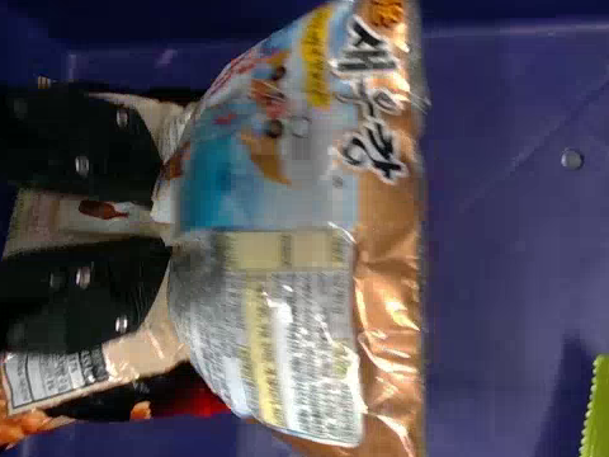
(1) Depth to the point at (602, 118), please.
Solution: 182mm
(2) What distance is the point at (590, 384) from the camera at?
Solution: 177mm
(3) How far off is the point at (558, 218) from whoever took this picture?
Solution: 184mm
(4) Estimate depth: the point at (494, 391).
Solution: 186mm
